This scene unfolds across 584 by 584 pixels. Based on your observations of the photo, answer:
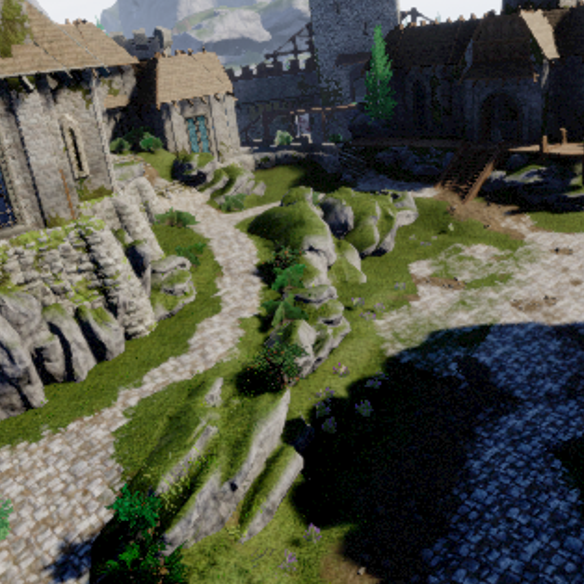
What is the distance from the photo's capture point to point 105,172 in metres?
27.4

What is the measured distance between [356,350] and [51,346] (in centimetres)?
1214

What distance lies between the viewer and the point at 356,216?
37.7m

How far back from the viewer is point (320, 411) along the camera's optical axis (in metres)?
21.7

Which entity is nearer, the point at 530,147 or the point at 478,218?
the point at 478,218

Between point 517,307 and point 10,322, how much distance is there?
71.5ft

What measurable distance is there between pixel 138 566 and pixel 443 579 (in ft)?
25.3

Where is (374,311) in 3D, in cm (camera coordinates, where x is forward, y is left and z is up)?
(2916, -407, -87)

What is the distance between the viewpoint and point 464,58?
44.5m

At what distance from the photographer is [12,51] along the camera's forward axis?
21001mm

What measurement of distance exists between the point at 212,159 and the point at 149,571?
33118 millimetres

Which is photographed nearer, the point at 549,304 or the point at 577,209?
the point at 549,304

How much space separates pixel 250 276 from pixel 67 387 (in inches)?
430

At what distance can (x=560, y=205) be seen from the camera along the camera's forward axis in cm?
3898

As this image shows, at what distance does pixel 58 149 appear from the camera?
22807mm

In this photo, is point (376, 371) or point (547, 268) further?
point (547, 268)

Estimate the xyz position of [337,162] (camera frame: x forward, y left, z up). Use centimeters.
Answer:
(4953, -385, 1100)

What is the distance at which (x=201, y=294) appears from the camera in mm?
28215

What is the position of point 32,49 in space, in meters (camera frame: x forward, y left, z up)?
(21.42, 9.45, 8.90)

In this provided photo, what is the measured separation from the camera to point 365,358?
1004 inches

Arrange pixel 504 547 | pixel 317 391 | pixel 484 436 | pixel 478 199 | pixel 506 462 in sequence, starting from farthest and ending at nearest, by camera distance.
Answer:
pixel 478 199 > pixel 317 391 > pixel 484 436 > pixel 506 462 > pixel 504 547

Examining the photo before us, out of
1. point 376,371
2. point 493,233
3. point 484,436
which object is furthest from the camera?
point 493,233

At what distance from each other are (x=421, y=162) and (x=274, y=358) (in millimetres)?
28978
